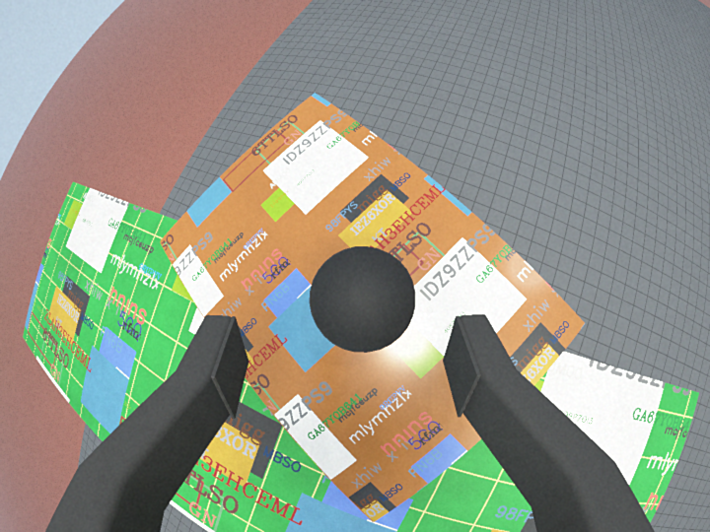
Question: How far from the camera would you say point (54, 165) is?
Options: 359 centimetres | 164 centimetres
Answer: 164 centimetres

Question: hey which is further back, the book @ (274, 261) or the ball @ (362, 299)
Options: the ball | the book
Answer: the book

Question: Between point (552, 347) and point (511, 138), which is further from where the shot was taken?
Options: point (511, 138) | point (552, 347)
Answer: point (511, 138)

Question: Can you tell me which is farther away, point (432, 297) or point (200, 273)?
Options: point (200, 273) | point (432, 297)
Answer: point (200, 273)

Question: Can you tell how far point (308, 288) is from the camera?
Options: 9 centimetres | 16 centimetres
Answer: 16 centimetres

